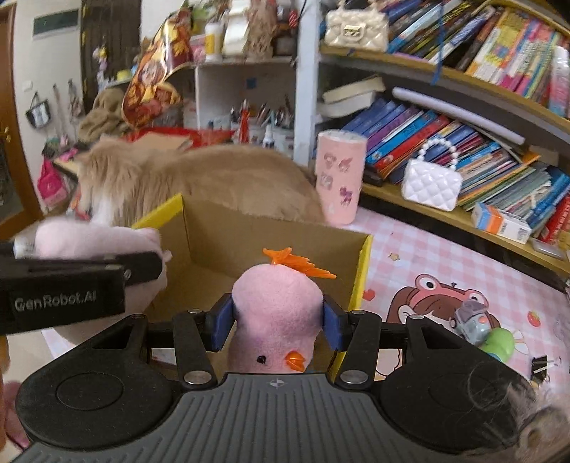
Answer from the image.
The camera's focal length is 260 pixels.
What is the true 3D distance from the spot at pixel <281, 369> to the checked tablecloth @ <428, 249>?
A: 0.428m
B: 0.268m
A

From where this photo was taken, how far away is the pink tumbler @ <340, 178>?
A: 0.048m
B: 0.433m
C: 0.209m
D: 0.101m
B

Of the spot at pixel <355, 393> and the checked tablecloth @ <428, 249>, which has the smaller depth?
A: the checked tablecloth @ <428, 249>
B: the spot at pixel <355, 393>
B

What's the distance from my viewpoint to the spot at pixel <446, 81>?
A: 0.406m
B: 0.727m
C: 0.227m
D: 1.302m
A

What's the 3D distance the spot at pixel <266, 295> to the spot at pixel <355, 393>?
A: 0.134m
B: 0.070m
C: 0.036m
B

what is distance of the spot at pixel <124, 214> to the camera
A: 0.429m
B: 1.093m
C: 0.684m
A

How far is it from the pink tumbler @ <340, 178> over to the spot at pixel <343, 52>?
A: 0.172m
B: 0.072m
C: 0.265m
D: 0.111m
C

